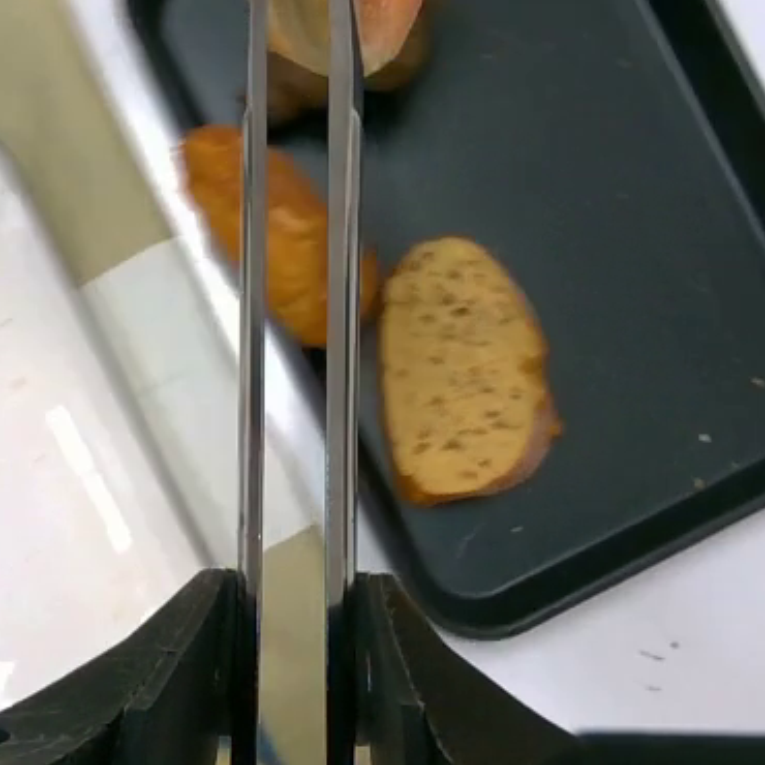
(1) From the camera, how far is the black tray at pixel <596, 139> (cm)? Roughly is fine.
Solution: about 37 cm
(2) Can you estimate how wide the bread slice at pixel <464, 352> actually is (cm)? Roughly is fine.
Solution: about 7 cm
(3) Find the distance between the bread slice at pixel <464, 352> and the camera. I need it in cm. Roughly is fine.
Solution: about 34 cm
